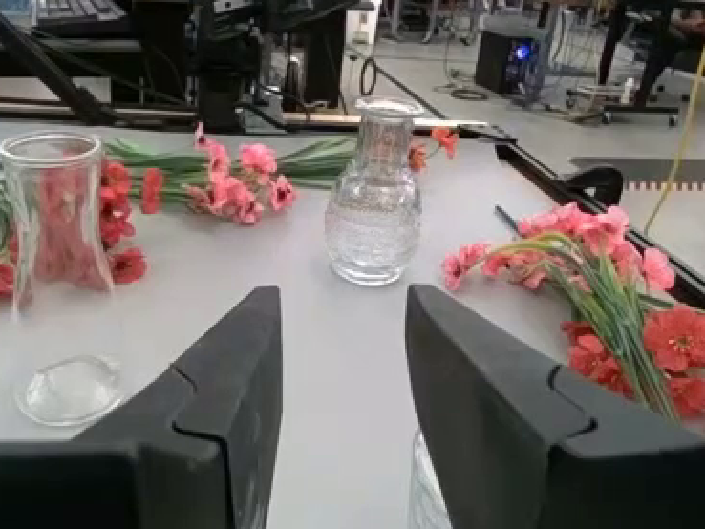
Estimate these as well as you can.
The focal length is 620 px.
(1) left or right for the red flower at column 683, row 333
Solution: For the red flower at column 683, row 333, it's right.
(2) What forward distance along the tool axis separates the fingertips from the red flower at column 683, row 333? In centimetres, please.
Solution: Roughly 21.6 cm.
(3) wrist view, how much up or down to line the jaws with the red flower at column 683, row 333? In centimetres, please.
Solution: Move 14.0 cm down.
